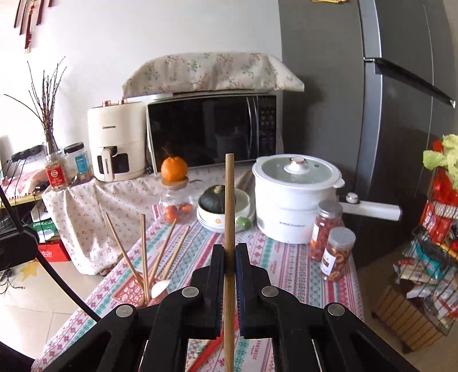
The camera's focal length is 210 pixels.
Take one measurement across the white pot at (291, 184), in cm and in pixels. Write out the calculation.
Real size: about 23.4 cm
Edge pixels: (296, 154), (304, 243)
Apparent size = sqrt((304 - 296)^2 + (243 - 154)^2) = 89 px
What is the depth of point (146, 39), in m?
0.745
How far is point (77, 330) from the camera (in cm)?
28.7
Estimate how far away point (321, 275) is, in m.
0.436
